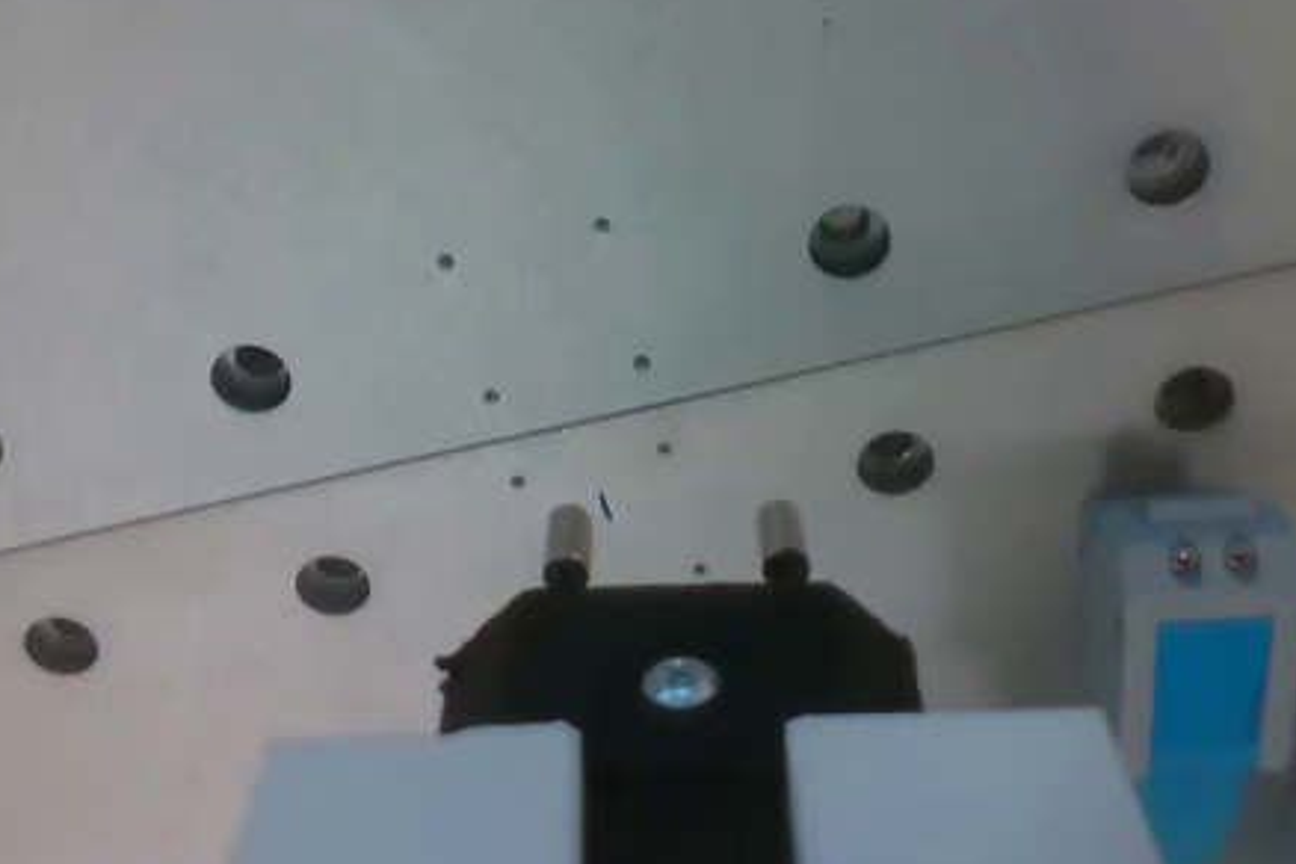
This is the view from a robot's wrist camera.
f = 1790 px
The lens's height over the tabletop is 35.7 cm.
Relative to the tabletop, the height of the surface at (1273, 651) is 4.0 cm.
